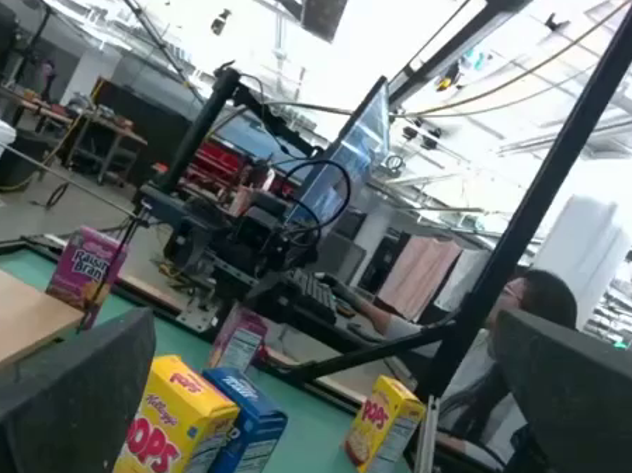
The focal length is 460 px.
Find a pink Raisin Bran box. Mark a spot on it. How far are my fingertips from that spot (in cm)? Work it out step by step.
Where the fingertips would meet: pixel (328, 328), depth ≈ 11.0 cm
Pink Raisin Bran box: pixel (90, 249), depth ≈ 51.9 cm
Ahead = object depth - fingertip depth = 51.9 - 11.0 = 40.9 cm
Right of the fingertips ≈ -23.4 cm
Down from the fingertips ≈ -1.9 cm
Straight-line distance = √(ahead² + right² + down²) = √(40.9² + (-23.4)² + (-1.9)²) = 47.2 cm
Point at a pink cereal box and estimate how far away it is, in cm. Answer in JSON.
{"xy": [243, 330], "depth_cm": 57.3}
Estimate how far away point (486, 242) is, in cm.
438.4
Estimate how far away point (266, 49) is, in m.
4.435
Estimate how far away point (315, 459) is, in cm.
57.1
